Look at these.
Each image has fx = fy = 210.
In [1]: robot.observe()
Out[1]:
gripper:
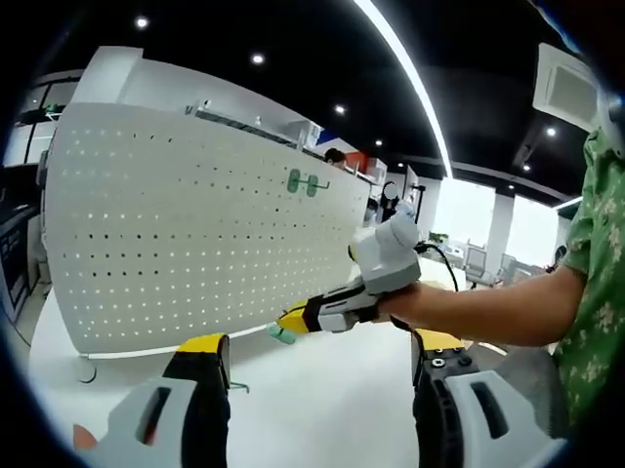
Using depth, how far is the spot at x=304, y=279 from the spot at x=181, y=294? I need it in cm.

27.8

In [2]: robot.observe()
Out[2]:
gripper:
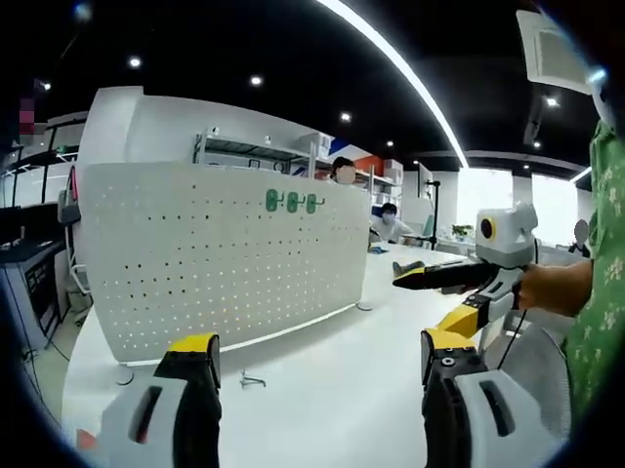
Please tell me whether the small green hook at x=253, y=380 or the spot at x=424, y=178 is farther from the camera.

spot at x=424, y=178

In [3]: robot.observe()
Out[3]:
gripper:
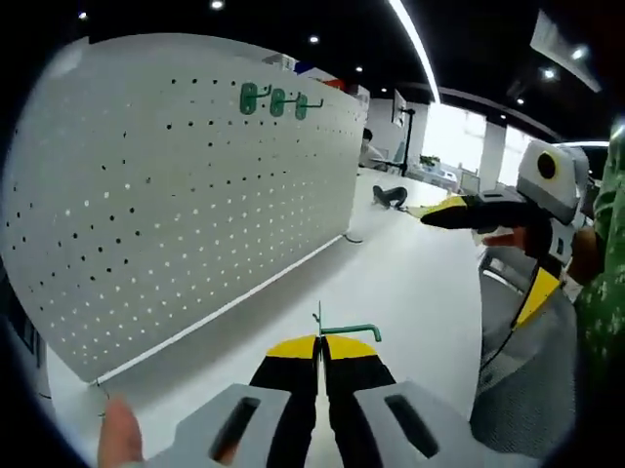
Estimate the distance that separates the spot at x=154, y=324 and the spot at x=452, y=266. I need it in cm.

66.9

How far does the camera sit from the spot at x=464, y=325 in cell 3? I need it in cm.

30.3

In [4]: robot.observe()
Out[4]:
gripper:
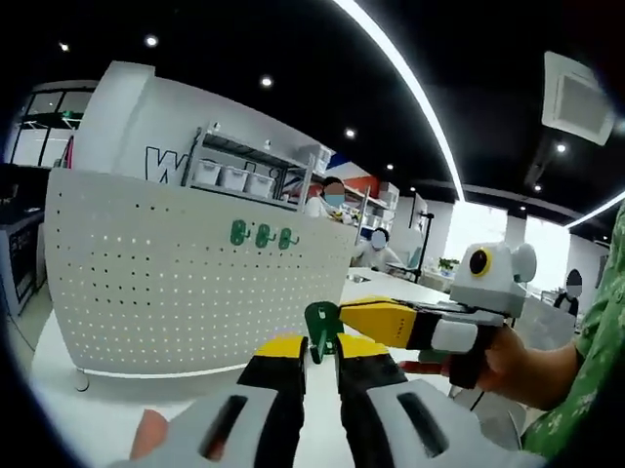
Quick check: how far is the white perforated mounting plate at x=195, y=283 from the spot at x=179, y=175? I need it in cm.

246.0

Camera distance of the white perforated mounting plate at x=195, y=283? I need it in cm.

30.1

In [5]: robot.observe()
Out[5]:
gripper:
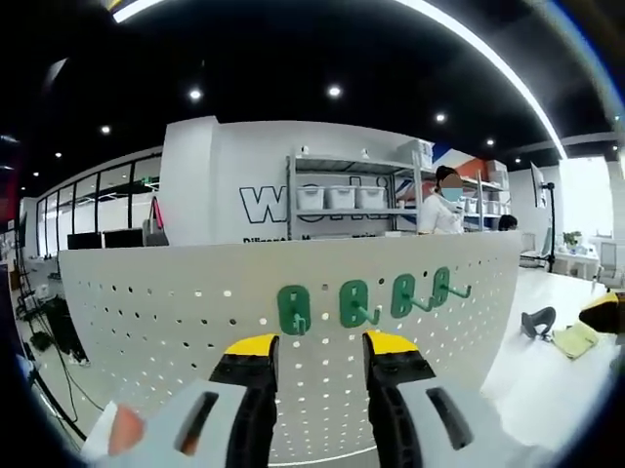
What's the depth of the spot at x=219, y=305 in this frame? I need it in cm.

14.7

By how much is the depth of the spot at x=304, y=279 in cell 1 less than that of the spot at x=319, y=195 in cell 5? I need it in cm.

158.0

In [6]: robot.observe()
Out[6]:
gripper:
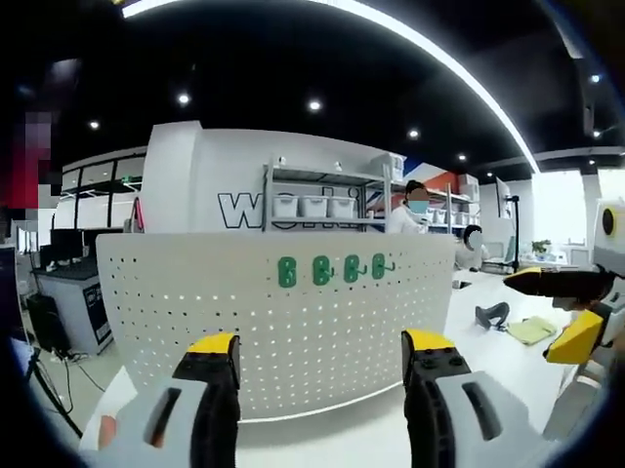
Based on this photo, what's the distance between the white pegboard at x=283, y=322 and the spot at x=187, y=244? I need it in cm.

17.8

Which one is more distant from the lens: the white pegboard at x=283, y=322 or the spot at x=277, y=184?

spot at x=277, y=184

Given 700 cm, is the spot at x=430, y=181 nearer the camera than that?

yes

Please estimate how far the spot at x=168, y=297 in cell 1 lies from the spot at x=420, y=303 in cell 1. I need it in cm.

33.7

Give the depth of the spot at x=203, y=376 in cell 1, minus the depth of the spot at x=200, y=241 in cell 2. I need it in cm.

-25.5

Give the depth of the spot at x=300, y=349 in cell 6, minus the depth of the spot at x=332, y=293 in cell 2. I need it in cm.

-26.8

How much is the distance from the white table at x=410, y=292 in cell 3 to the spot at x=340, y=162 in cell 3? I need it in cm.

32.2

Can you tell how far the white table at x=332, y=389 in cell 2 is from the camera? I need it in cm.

29.3

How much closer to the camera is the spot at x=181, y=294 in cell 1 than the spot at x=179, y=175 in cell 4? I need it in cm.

179.2

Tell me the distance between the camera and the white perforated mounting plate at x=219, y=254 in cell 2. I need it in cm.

34.3

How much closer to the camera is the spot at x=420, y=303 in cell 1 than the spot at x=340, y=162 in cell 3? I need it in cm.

25.4

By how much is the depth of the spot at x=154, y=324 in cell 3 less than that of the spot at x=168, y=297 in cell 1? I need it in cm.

4.4

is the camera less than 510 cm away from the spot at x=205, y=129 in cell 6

yes

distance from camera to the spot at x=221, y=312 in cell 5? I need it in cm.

14.8

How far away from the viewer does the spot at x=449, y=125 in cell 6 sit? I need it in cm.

252.5

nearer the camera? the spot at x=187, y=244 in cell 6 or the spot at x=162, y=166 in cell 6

spot at x=187, y=244 in cell 6

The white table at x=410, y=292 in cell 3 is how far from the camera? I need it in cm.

39.0

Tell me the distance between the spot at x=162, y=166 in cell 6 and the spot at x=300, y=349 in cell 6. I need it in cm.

265.5

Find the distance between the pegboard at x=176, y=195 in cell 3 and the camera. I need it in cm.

18.9

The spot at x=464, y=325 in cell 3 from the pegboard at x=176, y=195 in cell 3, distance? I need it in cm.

50.8

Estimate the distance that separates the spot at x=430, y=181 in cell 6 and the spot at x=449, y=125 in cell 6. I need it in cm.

137.2

